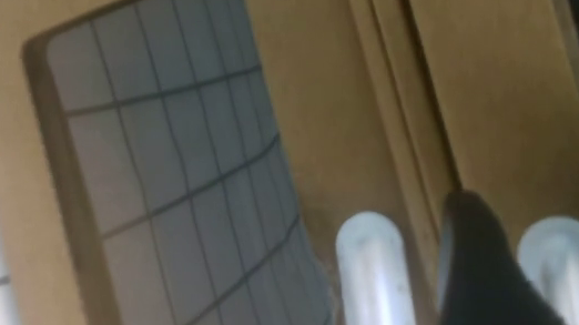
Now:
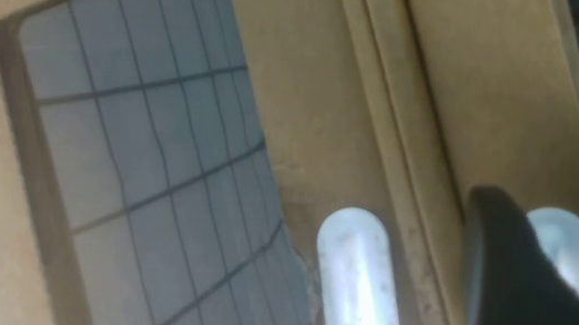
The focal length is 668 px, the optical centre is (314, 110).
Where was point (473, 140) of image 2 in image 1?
[480, 148]
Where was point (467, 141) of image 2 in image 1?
[475, 149]
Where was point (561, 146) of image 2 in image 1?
[563, 154]
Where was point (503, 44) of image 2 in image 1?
[506, 59]
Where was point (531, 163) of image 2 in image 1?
[535, 169]
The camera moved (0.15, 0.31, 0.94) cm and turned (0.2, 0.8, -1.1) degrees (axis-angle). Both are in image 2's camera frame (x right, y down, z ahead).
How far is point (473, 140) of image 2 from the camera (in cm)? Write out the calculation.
Same point in image 1: (480, 148)
Lens distortion: small
Corrected for the turn = (480, 148) rotated by (-0.2, -0.8, 1.1) degrees = (469, 153)
Shift in y = 153 − 140 = 13 px
Pixels from centre = 153 − 110 = 43 px
Depth = (focal length × move down − pixels from centre × move ahead) / shift = (668 × 0.31 − 43 × 0.94) / 13 = (207.08 − 40.42) / 13 = 166.66 / 13 = 12.8 cm
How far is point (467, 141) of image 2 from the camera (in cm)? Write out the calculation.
Same point in image 1: (475, 149)
Lens distortion: small
Corrected for the turn = (475, 149) rotated by (-0.2, -0.8, 1.1) degrees = (464, 154)
Shift in y = 154 − 141 = 13 px
Pixels from centre = 154 − 110 = 44 px
Depth = (focal length × move down − pixels from centre × move ahead) / shift = (668 × 0.31 − 44 × 0.94) / 13 = (207.08 − 41.36) / 13 = 165.72 / 13 = 12.7 cm
